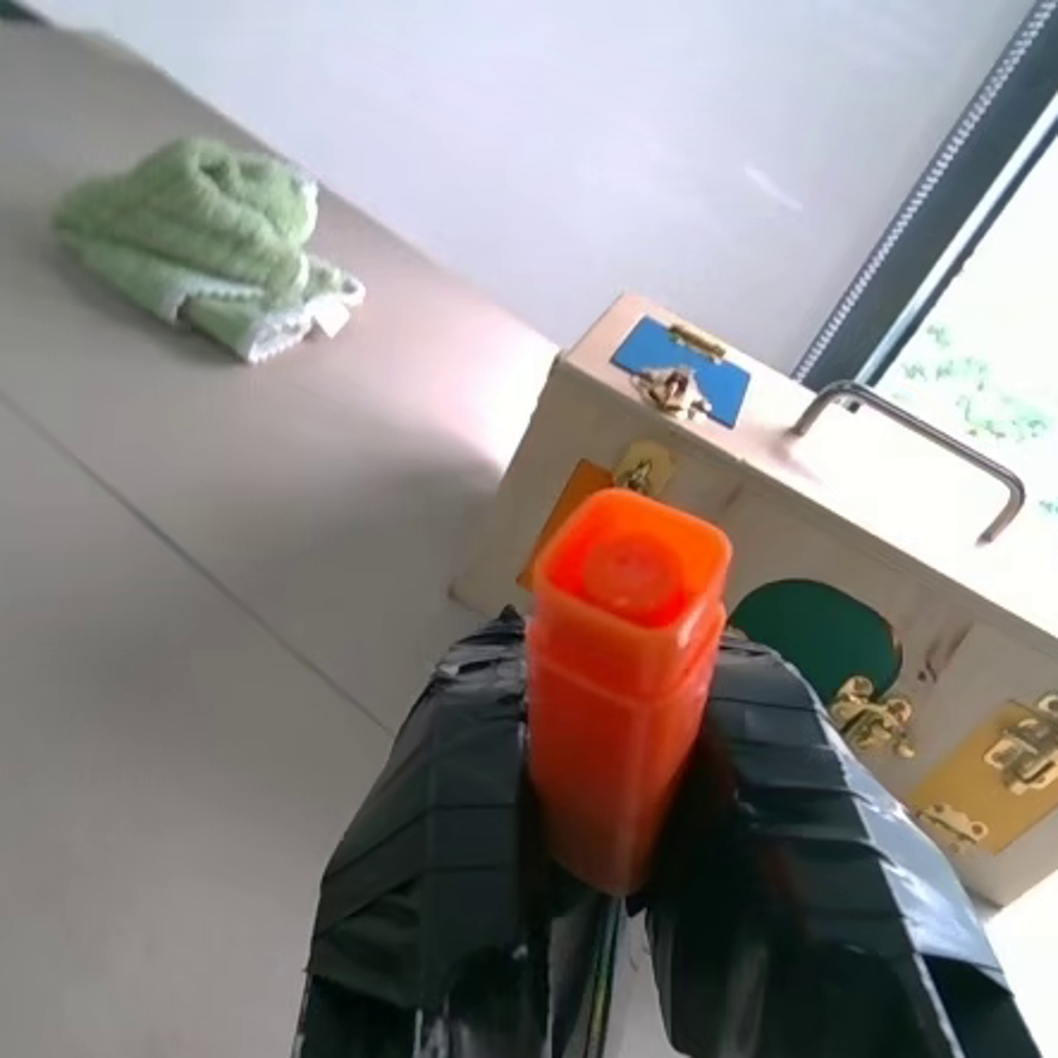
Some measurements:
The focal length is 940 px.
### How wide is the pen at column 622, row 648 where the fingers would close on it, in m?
0.013 metres.

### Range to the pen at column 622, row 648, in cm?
6.1 centimetres.

